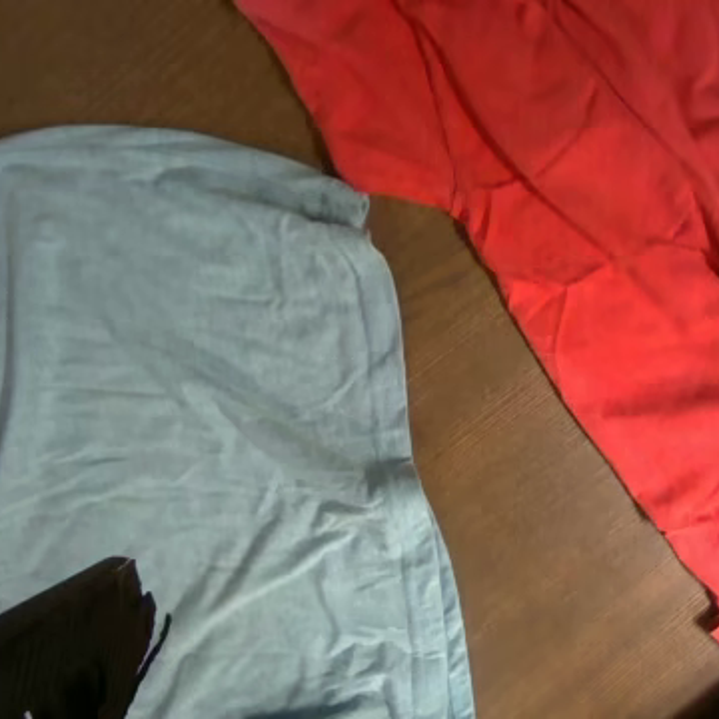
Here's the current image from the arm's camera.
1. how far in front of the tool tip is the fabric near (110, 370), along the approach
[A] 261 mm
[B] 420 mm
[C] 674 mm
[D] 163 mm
[A] 261 mm
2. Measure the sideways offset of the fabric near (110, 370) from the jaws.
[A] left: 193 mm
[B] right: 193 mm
[A] left: 193 mm
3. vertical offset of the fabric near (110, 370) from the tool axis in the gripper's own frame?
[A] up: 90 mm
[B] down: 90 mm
[B] down: 90 mm
